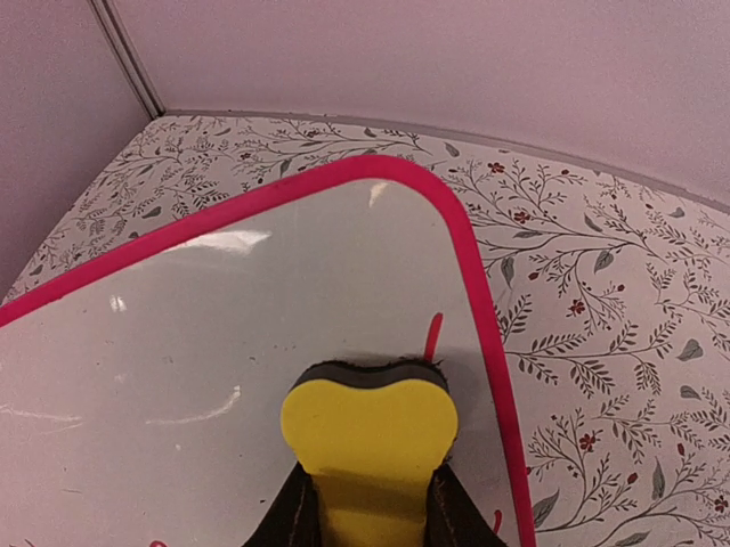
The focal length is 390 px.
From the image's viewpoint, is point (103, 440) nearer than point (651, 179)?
Yes

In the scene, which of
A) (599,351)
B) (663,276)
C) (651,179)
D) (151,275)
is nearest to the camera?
(151,275)

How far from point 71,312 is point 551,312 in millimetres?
315

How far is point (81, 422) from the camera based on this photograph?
9.4cm

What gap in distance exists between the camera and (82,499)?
0.098m

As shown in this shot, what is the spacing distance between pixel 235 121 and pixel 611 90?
510 mm

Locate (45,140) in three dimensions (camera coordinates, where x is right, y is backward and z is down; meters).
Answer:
(-0.534, -0.465, -0.218)

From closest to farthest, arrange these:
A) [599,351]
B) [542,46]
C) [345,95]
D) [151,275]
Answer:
1. [151,275]
2. [599,351]
3. [542,46]
4. [345,95]

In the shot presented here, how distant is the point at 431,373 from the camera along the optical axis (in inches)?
3.38

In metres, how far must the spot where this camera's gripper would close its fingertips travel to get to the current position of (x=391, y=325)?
0.039

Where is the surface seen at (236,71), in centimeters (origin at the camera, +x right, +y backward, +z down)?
(-20.0, -51.9, -30.8)

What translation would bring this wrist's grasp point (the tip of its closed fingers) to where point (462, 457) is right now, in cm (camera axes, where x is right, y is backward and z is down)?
(2.7, -1.2, 0.3)

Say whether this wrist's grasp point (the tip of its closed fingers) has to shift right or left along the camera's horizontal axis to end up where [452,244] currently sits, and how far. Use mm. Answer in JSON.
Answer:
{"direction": "right", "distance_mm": 19}

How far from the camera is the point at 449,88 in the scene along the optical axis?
0.418 meters

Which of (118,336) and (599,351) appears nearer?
(118,336)

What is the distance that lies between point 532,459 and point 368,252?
22.7cm

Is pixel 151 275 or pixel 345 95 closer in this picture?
pixel 151 275

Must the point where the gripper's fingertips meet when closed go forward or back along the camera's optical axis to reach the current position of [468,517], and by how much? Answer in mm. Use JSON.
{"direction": "back", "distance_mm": 30}

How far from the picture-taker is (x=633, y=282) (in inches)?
11.64

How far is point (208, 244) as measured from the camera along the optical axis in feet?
0.290

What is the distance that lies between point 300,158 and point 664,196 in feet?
1.425

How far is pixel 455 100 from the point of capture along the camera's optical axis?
429 millimetres

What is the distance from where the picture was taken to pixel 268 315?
0.093m

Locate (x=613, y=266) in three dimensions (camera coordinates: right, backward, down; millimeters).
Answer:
(226, -309, -5)

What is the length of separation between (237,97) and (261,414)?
0.596m

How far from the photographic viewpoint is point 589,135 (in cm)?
38.2

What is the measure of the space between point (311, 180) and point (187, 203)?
0.419 m
